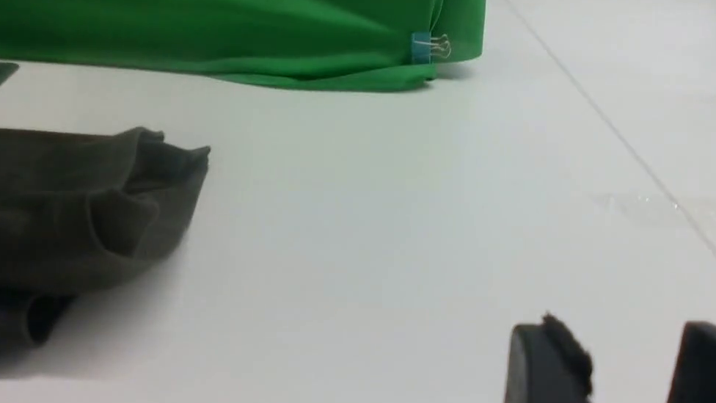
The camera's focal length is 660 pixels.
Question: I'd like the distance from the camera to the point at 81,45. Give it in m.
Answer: 0.607 m.

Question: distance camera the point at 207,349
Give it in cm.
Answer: 32.1 cm.

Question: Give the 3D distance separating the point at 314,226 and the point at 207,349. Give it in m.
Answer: 0.118 m.

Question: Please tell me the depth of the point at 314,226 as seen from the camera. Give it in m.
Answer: 0.415 m.

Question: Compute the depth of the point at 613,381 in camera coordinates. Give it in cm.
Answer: 33.5 cm.

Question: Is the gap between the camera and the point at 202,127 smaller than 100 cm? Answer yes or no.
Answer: Yes.

